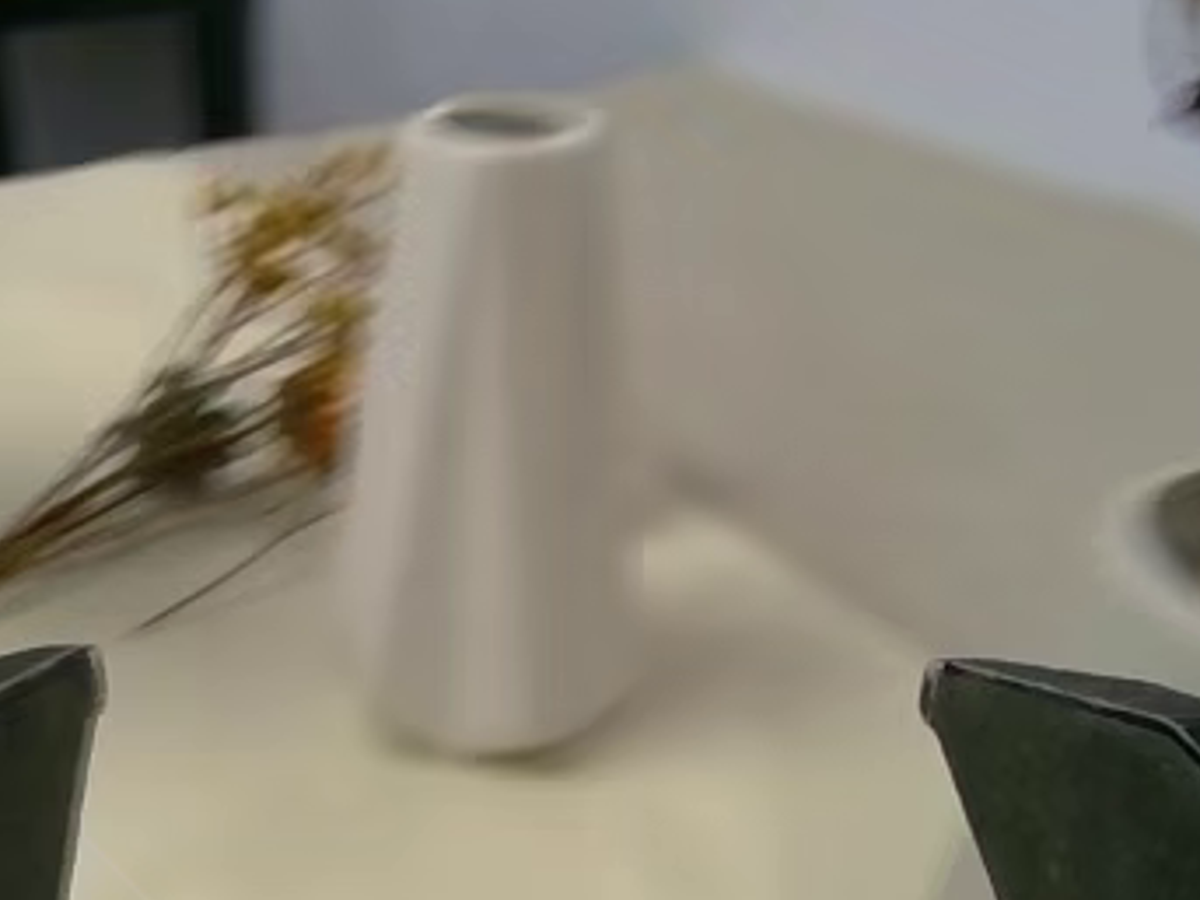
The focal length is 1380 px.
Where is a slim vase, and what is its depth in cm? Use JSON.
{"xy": [495, 506], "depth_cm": 30.0}
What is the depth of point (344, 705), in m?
0.370
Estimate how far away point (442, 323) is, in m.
0.286
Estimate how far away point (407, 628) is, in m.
0.315
